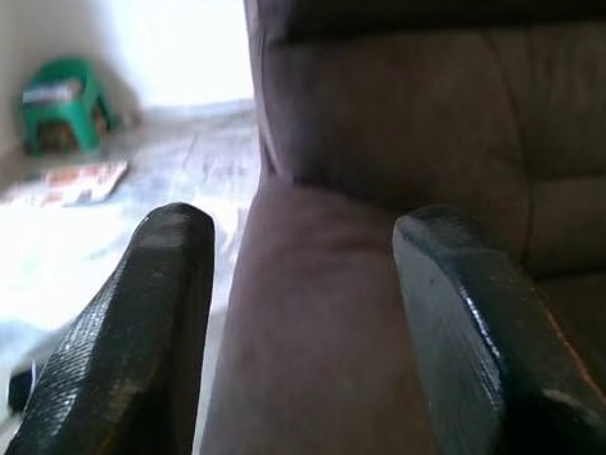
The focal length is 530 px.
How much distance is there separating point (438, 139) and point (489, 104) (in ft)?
0.253

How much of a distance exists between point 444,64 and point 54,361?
25.12 inches

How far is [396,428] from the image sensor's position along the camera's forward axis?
1.101 feet

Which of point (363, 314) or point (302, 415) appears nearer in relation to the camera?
point (302, 415)

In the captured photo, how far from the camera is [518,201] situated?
0.650 meters

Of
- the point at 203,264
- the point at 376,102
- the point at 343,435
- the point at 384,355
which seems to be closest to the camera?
the point at 203,264

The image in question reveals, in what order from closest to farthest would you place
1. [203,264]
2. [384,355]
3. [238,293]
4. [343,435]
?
[203,264], [343,435], [384,355], [238,293]

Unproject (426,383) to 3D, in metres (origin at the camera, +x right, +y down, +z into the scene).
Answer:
(0.020, 0.026, 0.088)

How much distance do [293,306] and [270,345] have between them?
0.052 meters

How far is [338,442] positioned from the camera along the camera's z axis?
0.326 metres

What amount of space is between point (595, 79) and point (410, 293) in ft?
2.201

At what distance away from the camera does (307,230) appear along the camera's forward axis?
22.90 inches

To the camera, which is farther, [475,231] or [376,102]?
[376,102]

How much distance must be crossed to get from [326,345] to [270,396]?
0.062 meters

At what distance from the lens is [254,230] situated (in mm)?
623

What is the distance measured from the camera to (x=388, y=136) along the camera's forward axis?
2.045 feet

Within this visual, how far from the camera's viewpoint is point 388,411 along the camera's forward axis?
13.67 inches

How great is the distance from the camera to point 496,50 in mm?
633

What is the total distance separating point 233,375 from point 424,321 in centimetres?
34.4

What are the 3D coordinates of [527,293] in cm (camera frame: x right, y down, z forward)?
(2.9, 0.8, 6.9)

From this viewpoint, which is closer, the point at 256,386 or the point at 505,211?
the point at 256,386

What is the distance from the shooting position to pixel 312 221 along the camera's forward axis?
1.962 feet

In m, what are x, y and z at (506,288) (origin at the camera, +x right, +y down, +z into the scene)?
(0.027, 0.008, 0.070)
